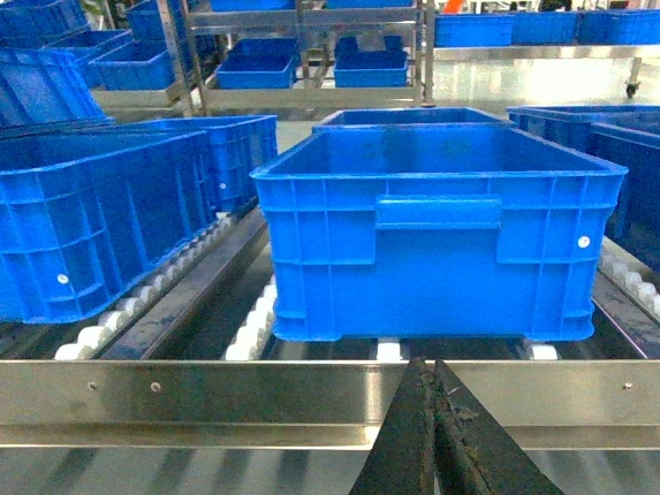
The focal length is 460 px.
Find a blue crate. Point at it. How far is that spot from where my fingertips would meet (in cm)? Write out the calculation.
Where the fingertips would meet: at (417, 390), depth: about 10.1 cm
Blue crate: at (438, 230), depth: about 39.9 cm
Forward = object depth - fingertip depth = 39.9 - 10.1 = 29.8 cm
Right of the fingertips: about 4.5 cm
Down from the fingertips: about -7.0 cm
Straight-line distance = sqrt(forward^2 + right^2 + down^2) = sqrt(29.8^2 + 4.5^2 + (-7.0)^2) = 30.9 cm
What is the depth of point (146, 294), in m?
0.587
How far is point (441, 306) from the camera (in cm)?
43.6
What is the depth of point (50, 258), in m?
0.468
